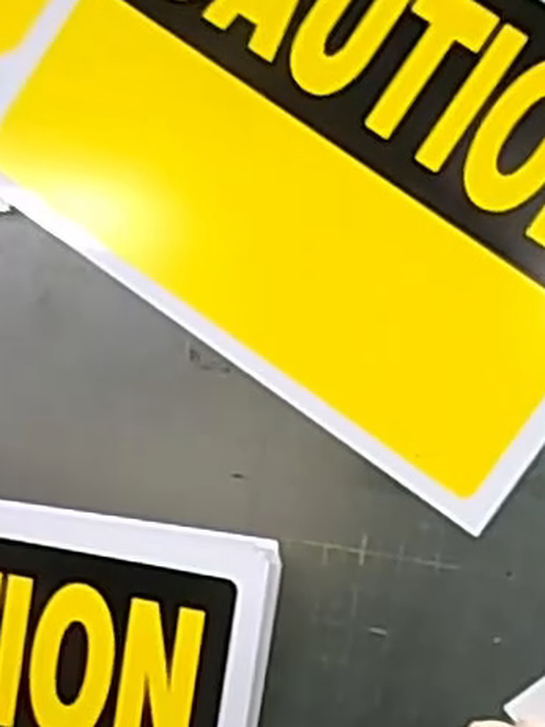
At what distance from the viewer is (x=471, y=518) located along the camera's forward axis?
0.500 metres

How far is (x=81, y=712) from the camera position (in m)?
0.523

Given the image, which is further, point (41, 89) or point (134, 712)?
point (41, 89)

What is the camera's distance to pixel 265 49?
55.2 cm

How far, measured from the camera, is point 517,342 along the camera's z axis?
505 millimetres

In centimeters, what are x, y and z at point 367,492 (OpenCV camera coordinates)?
(5.0, 6.8, 51.5)

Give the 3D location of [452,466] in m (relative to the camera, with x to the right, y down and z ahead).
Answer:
(0.094, 0.053, 0.507)

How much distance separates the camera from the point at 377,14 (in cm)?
53.9

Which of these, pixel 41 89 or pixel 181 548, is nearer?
pixel 181 548

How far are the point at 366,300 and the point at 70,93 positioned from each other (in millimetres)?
198

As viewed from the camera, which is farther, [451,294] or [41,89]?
[41,89]

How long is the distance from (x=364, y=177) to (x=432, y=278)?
6.4 cm

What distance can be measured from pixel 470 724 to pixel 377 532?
0.111 meters

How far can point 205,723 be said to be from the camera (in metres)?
0.508

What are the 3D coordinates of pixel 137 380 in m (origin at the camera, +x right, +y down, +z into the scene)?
(-0.072, 0.010, 0.547)

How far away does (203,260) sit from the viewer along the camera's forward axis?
54.6 centimetres

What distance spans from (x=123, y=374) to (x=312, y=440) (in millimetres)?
110

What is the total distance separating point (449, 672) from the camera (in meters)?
0.501

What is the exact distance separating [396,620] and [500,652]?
2.23 inches

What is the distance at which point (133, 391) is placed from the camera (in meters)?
0.547

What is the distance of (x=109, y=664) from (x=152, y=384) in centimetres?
15.2
